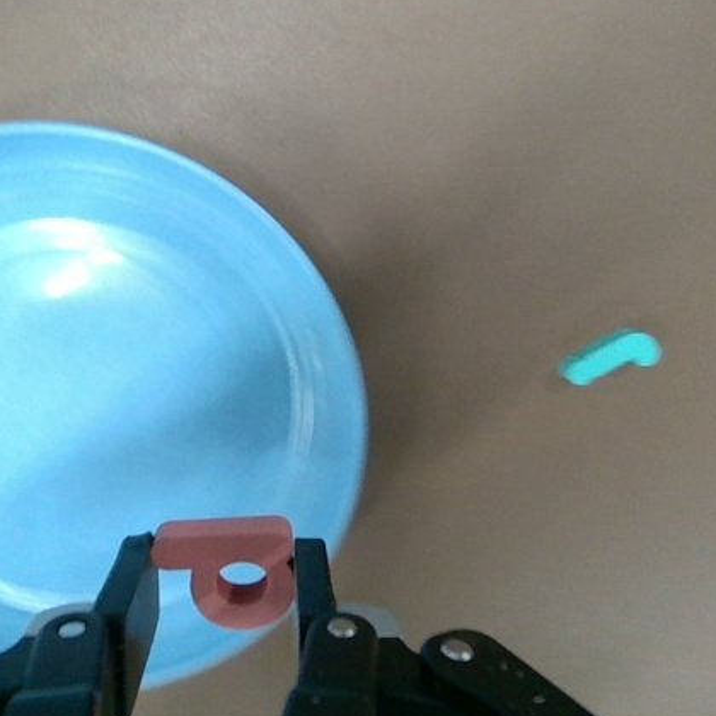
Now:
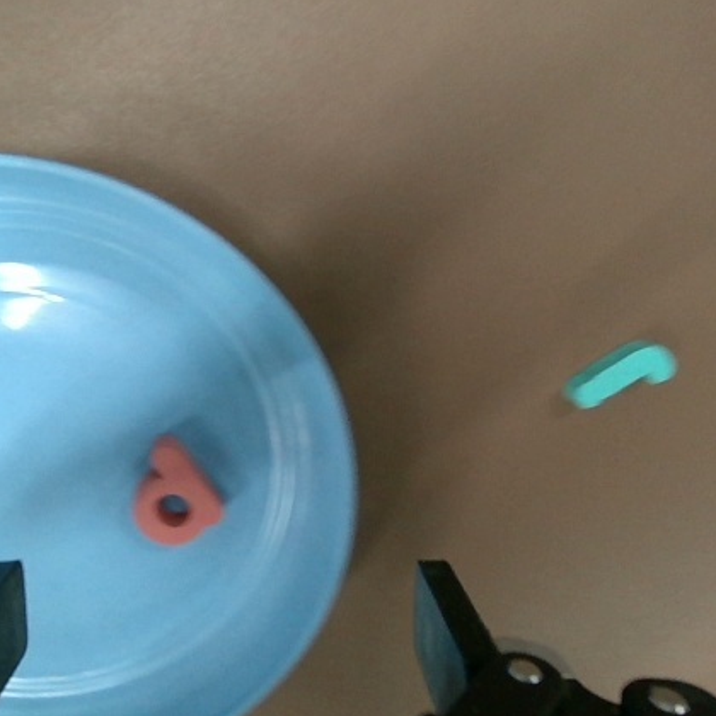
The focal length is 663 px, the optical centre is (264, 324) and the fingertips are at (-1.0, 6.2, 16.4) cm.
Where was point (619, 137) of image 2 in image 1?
[620, 143]
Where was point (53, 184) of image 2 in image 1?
[123, 155]
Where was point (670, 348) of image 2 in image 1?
[656, 336]
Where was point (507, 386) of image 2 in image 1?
[508, 361]
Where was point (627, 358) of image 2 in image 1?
[618, 342]
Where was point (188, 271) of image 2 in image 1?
[233, 241]
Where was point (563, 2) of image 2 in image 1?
[573, 21]
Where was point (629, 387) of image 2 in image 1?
[618, 369]
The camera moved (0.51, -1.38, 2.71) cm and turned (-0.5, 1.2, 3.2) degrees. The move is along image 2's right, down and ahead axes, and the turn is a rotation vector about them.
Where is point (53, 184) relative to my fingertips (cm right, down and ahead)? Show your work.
Match in image 1: (123, 155)
Lens distortion: small
With the camera's turn undone = (123, 155) rotated by (0.5, -1.2, -3.2) degrees = (99, 157)
Disparity in x = 99 - 53 = 46 px
Pixels from centre = 99 - 264 = -165 px
Depth = (focal length · move right - pixels from centre · move ahead) / disparity = (663 · 0.51 - (-165) · 2.71) / 46 = (338.13 - (-447.15)) / 46 = 785.28 / 46 = 17.1 cm
Right of the camera = (x - centre x) · depth / focal length = (53 - 264) · 17.1 / 663 = -5.4 cm
Down from the camera = (y - centre y) · depth / focal length = (184 - 324) · 17.1 / 663 = -3.6 cm
From the fingertips = (right, down, depth) - fingertips = (-5.4, -3.6, 17.1) - (-1.0, 6.2, 16.4) = (-4.4, -9.8, 0.7) cm
If I closed now, would that point be between the fingertips? no
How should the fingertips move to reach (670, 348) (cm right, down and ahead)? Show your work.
Match in image 1: (656, 336)
Lens distortion: small
With the camera's turn undone = (656, 336) rotated by (0.5, -1.2, -3.2) degrees = (637, 309)
Disparity in y = 309 - 348 = -39 px
Pixels from centre = 309 - 324 = -15 px
Depth = (focal length · move down - pixels from centre · move ahead) / disparity = (663 · (-1.38) - (-15) · 2.71) / (-39) = (-914.94 - (-40.65)) / (-39) = -874.29 / (-39) = 22.4 cm
Right of the camera ≈ 13.9 cm
Down from the camera ≈ 0.8 cm
From the fingertips = (right, down, depth) - fingertips = (13.9, 0.8, 22.4) - (-1.0, 6.2, 16.4) = (14.9, -5.4, 6.0) cm
If I closed now, would that point be between the fingertips? no
